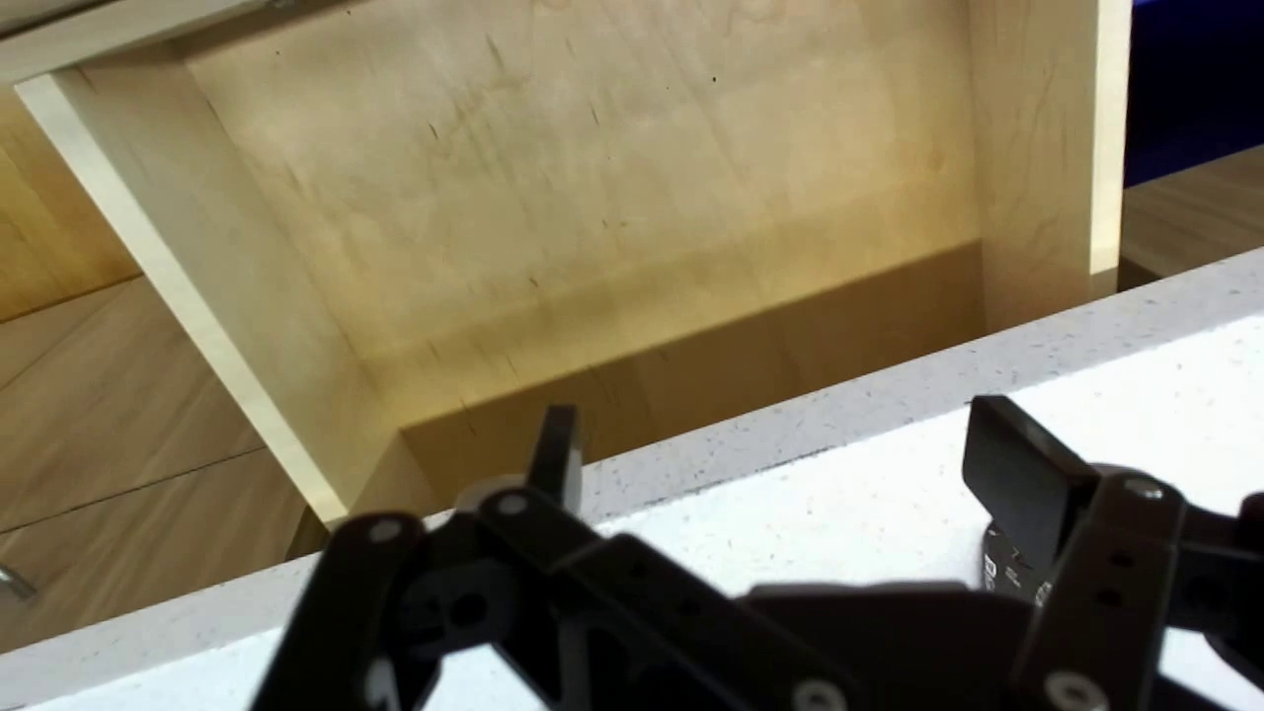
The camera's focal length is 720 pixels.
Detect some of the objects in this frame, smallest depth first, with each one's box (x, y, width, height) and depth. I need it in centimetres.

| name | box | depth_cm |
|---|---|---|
| black object with white lettering | [253, 397, 1011, 314] | 9.0 |
| open wooden drawer | [19, 0, 1112, 521] | 35.6 |
| wooden cabinet | [1122, 147, 142, 130] | 37.1 |
| wooden cabinet | [0, 449, 306, 204] | 39.7 |
| wooden cabinet | [0, 279, 263, 252] | 62.3 |

